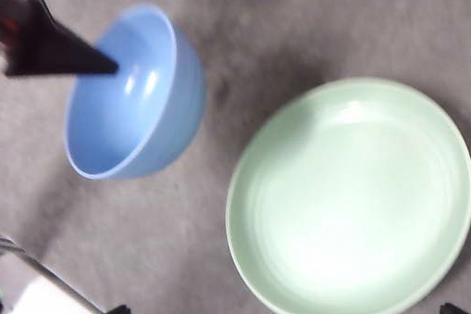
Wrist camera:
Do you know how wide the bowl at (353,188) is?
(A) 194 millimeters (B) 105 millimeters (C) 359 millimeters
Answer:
(A)
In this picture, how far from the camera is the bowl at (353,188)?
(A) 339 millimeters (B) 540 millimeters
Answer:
(A)
